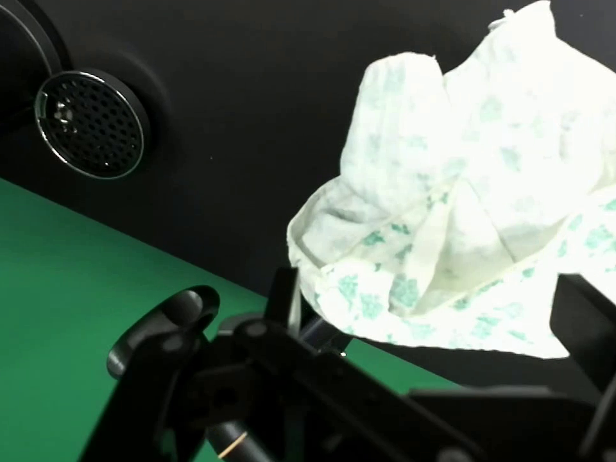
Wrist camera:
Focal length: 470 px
Input: Give me the range from the camera to the point at (446, 186). Roughly is fine.
Output: approximately 8 inches
Input: Please tell me the depth of the point at (409, 65) as seen from the camera. Roughly is fine.
Output: approximately 9 inches
Input: How far apart are the point at (391, 22) and the round drip tray seen at (95, 123) in real space, point to point? Roughly is fine.
Output: approximately 10 inches
Input: Determine whether the round drip tray seen at (95, 123) is positioned at a distance of less than 30 inches from the camera. True or false?
Output: true
Input: Say the depth of the point at (333, 371). Roughly is fine.
Output: approximately 4 inches
Input: Determine whether the point at (287, 138) or the point at (119, 207) is closer to the camera.
Output: the point at (287, 138)
Input: Is the point at (391, 22) at a shallower depth than the point at (505, 40)? True or false?
Output: false
Input: Straight-line distance, the point at (409, 65) to the point at (287, 138)? Roughly is fine.
Output: approximately 8 inches
